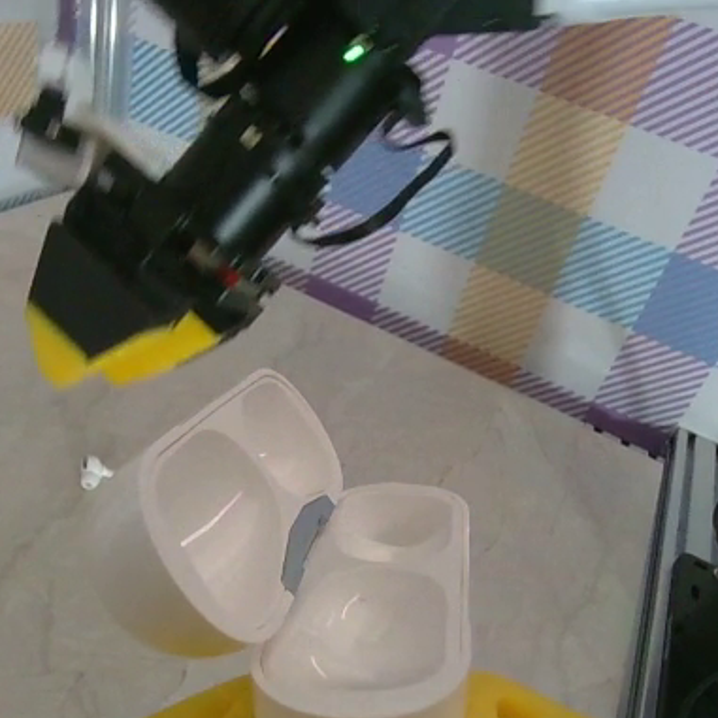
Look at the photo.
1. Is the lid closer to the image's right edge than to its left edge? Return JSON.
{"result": "no"}
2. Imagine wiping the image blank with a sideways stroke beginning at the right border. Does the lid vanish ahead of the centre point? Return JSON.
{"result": "no"}
